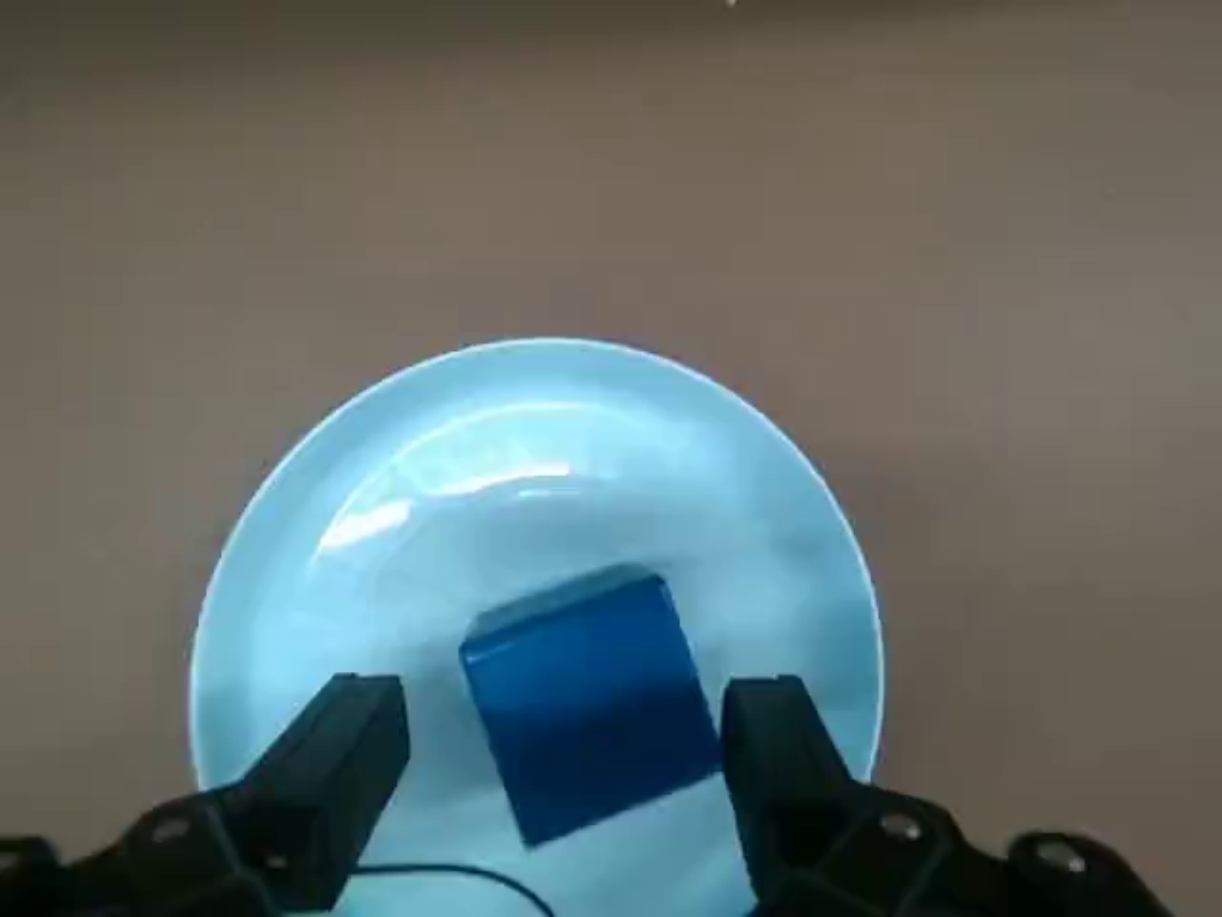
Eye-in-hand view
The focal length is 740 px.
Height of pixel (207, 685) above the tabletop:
1.6 cm.
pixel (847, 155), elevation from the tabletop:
0.0 cm.
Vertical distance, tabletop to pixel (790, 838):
11.9 cm.
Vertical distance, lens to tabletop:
21.7 cm.
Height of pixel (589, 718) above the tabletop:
4.2 cm.
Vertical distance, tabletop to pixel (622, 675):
4.2 cm.
